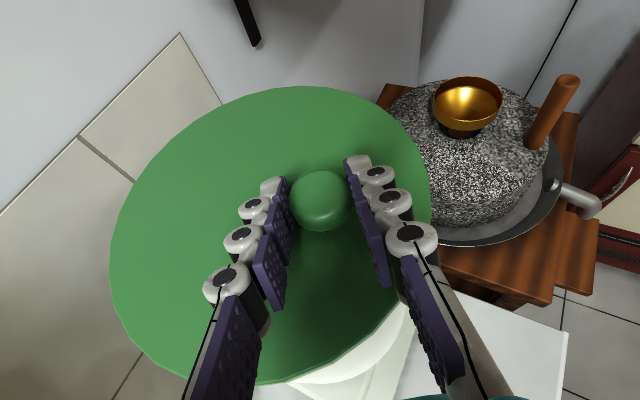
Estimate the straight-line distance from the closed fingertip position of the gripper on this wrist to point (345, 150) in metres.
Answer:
0.063

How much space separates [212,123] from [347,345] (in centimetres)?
18.8

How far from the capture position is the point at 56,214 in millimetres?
277

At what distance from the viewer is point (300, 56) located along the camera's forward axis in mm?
552

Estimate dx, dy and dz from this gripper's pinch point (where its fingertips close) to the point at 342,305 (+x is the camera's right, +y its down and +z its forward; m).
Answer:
(0.011, 0.050, 0.001)

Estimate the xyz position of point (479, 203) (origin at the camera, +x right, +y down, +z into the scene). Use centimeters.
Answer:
(30.0, 0.7, 58.8)

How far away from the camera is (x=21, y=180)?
0.819 ft

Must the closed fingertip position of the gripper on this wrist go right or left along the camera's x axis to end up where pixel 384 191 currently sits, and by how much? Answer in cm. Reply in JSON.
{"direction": "right", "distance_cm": 2.4}

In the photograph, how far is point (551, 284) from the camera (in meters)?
0.593

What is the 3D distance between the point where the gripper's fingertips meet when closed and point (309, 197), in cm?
0.6

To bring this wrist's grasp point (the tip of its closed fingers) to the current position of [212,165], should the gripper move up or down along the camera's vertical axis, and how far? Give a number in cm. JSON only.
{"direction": "up", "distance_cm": 2.6}

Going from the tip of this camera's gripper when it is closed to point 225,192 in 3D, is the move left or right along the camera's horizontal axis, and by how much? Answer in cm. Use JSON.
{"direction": "left", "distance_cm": 6.2}

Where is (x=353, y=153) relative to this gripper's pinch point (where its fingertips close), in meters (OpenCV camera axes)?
(0.021, -0.031, 0.048)

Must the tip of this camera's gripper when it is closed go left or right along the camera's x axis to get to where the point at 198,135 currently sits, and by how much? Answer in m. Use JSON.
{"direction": "left", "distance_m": 0.093}

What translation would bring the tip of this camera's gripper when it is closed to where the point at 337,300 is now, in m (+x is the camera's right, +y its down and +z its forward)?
(0.009, 0.048, 0.003)

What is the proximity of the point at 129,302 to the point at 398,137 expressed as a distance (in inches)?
7.32

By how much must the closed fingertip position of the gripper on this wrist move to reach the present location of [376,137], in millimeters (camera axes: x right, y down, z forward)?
(36, -41, 50)

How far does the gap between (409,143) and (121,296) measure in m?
0.192

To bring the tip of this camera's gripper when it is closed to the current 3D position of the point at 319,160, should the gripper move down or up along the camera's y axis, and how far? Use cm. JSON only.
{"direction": "up", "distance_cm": 2.7}

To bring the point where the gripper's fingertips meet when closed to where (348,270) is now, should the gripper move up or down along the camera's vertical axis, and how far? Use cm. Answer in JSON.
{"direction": "down", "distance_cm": 3.5}
